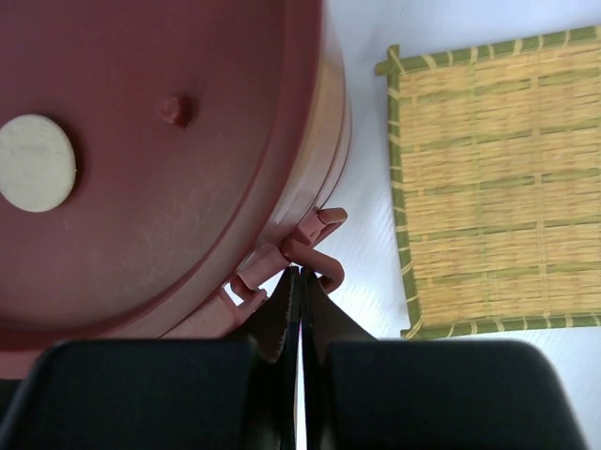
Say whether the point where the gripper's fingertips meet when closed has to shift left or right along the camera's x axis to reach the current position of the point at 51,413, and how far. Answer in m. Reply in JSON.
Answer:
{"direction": "left", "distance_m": 0.019}

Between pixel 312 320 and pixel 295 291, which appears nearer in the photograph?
pixel 312 320

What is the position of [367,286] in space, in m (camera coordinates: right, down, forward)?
(0.052, 0.047, 0.303)

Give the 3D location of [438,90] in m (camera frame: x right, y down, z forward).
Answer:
(0.096, -0.100, 0.264)

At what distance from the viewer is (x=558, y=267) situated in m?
0.27

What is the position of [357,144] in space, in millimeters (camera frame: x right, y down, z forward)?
(41, -66, 288)

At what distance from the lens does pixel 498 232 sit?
0.28m

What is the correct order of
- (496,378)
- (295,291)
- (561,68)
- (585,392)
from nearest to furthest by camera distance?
(496,378)
(295,291)
(561,68)
(585,392)

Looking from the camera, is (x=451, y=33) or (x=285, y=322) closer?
(x=285, y=322)

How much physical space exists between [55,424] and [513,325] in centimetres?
31.4

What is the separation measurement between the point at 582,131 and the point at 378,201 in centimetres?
15.0

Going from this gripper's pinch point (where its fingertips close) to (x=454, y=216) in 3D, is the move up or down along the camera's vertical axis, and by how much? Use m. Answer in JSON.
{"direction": "up", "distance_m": 0.029}

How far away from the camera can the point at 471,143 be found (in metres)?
0.27

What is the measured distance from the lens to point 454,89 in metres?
0.26

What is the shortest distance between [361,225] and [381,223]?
16 millimetres

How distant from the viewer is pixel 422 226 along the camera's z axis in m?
0.28

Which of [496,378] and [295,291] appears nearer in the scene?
[496,378]

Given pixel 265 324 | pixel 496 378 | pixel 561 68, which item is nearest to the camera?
pixel 496 378

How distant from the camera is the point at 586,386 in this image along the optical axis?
0.935 ft

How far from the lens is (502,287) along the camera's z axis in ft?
0.92

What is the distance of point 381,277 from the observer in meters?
0.30

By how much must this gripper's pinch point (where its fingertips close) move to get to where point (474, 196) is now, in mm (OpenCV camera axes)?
(130, -44, 127)

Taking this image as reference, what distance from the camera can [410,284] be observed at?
28.4cm

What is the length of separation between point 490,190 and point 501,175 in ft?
0.04

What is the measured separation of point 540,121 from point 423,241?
0.388 feet

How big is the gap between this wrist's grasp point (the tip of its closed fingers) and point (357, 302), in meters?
0.17
